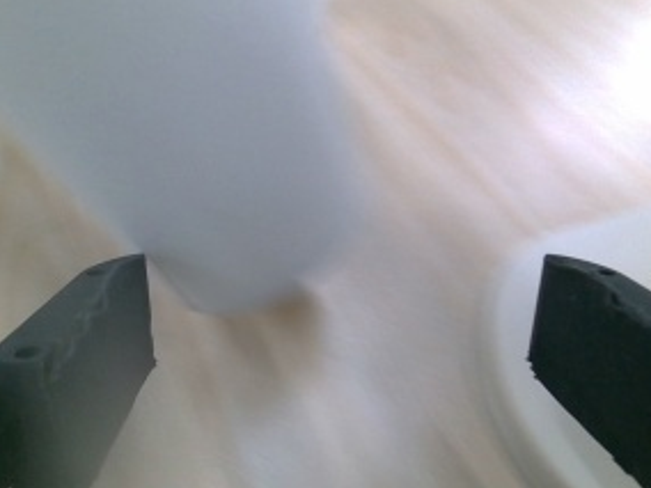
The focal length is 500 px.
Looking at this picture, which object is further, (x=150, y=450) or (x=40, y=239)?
(x=40, y=239)

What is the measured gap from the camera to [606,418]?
7.9 centimetres

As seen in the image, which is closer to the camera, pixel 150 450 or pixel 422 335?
pixel 150 450

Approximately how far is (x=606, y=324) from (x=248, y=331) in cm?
8.9

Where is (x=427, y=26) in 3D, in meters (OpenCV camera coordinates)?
(0.052, -0.111, 0.259)

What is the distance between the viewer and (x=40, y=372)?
2.32 inches

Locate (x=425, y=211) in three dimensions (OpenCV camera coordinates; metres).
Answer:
(0.035, -0.011, 0.177)

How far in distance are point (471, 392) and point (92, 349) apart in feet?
0.33

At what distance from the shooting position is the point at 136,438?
0.384 feet

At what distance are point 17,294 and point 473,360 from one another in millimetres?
131

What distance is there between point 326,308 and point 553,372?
0.07 meters

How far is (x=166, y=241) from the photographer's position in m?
0.11

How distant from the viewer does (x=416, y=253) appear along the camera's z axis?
0.542ft

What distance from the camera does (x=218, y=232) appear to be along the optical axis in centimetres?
12.4

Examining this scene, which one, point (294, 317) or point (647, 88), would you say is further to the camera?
point (647, 88)

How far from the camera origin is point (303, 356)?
13.6cm

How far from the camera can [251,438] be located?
121mm
